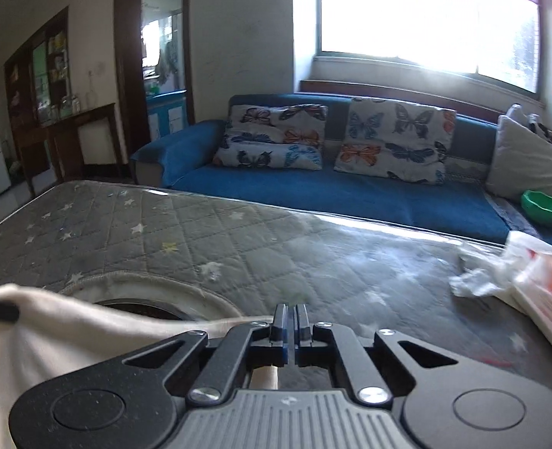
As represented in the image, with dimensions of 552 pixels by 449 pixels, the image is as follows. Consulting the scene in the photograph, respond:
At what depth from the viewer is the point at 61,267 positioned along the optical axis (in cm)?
30.7

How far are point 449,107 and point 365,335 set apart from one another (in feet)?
6.693

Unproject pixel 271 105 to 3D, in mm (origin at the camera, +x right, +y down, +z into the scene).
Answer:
(-34, -736, 1680)

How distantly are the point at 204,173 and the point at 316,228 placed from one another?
1199mm

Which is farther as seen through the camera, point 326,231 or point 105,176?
point 105,176

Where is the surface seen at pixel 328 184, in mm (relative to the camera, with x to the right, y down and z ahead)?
(246, -191, 1336)

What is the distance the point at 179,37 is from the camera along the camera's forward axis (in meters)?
3.305

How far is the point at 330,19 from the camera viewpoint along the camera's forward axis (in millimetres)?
2002

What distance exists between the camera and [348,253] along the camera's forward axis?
0.323 m

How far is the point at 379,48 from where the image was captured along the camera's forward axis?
78.77 inches

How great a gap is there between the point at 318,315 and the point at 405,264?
12.8 centimetres

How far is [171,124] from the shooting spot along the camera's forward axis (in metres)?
3.206

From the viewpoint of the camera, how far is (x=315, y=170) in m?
1.495

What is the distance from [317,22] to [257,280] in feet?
8.231

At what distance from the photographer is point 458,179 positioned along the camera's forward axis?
1400mm

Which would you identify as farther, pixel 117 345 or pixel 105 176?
pixel 105 176

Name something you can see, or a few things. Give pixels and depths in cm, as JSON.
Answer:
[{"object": "cream cloth", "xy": [96, 330], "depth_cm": 16.1}, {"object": "dark round inset", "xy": [139, 309], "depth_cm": 25.5}]

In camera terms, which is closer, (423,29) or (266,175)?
(266,175)
